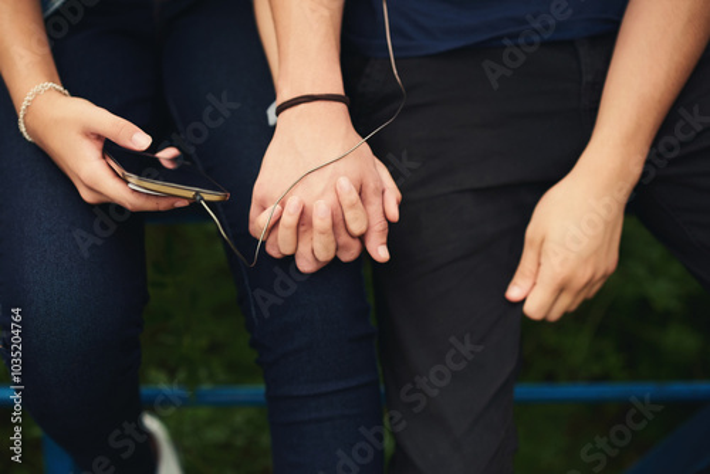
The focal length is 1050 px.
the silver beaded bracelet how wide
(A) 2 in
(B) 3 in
A
